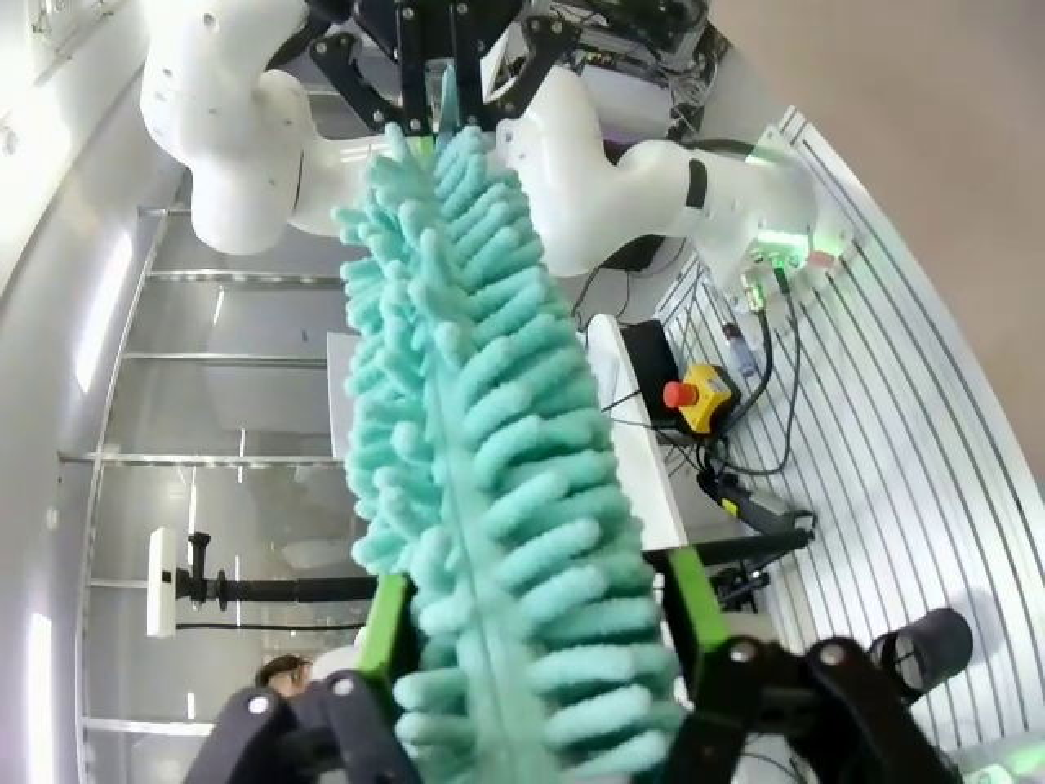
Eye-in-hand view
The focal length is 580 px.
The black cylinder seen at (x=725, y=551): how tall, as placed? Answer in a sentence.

I'd say 24.3 centimetres.

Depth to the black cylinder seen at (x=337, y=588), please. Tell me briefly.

Maybe 41.2 centimetres.

